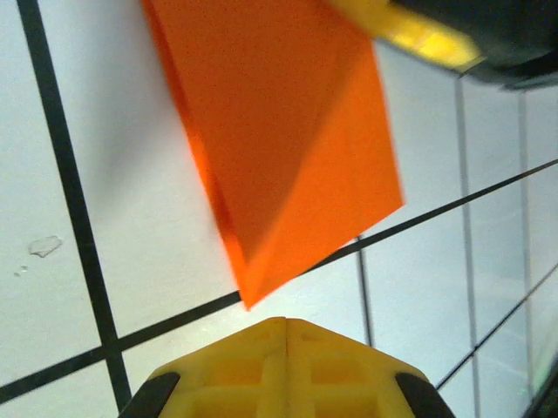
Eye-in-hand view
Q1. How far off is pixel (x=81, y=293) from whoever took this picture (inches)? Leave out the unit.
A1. 3.3

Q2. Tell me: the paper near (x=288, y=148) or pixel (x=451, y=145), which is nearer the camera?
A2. paper near (x=288, y=148)

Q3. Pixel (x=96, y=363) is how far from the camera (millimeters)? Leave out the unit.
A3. 87

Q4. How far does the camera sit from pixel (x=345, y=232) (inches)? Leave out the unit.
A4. 5.6

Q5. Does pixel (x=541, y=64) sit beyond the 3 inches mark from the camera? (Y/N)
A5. Y

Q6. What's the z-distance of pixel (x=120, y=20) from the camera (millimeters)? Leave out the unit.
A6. 87

